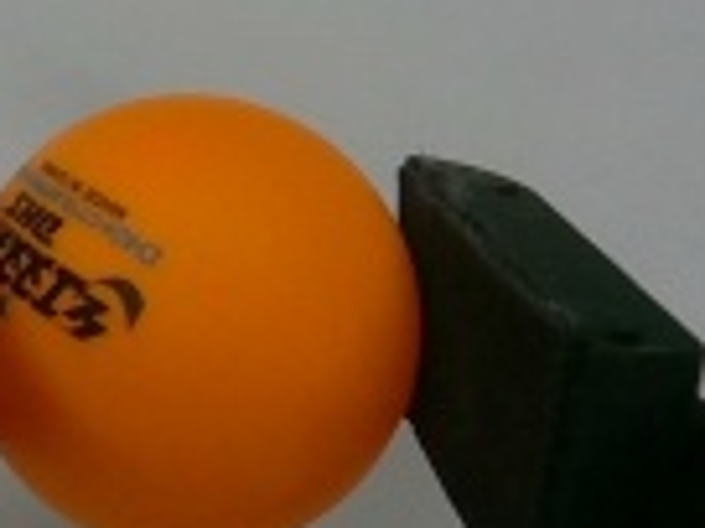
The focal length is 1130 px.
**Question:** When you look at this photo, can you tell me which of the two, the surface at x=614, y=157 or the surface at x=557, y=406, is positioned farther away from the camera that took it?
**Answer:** surface at x=614, y=157

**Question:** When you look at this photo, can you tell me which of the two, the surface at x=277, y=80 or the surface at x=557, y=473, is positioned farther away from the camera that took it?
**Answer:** surface at x=277, y=80

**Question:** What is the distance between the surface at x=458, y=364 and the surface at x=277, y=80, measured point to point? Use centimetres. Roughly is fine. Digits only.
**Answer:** 9

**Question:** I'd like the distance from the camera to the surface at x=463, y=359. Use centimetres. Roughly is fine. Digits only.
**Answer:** 9

